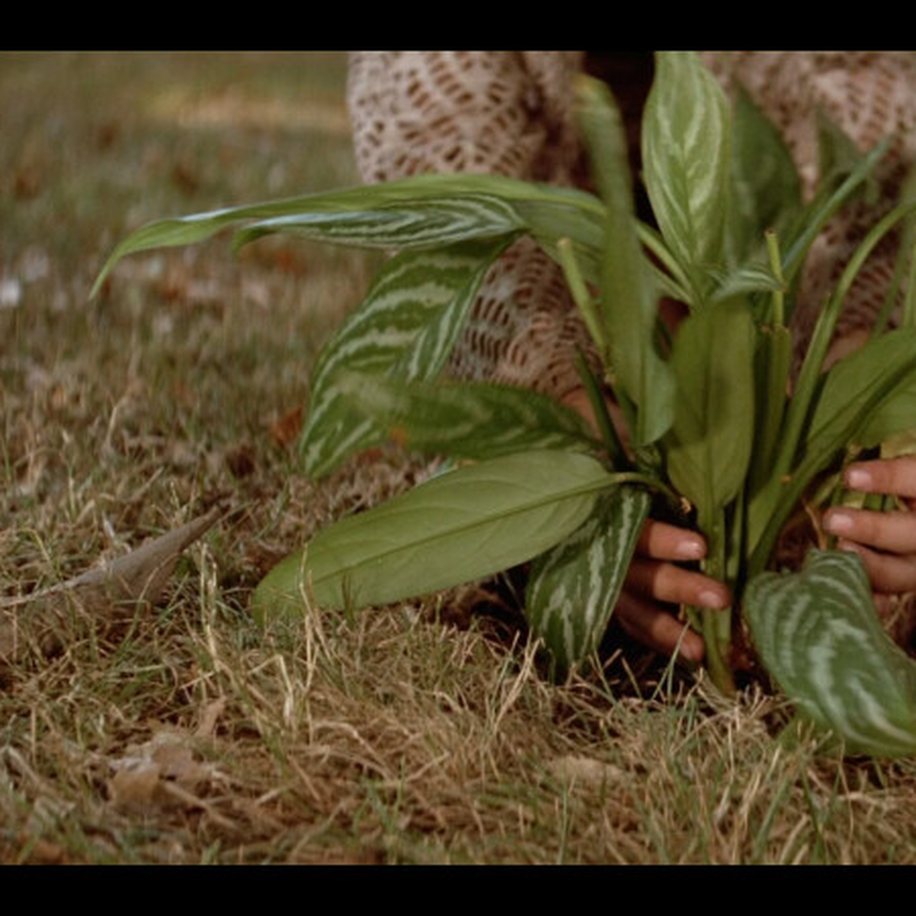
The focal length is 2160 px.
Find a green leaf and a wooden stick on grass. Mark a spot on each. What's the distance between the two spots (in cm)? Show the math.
Green leaf: pixel (351, 204), depth ≈ 109.2 cm
Wooden stick on grass: pixel (7, 615), depth ≈ 117.2 cm
Offset in the image plane ≈ 29.4 cm
Depth offset = 117.2 − 109.2 = 8.0 cm
Total distance = √(offset in the image plane² + depth offset²) = √(29.4² + 8.0²) = 30.5 cm
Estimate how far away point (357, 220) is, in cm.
107.8
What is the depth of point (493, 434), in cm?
111.8
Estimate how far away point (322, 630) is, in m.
1.143
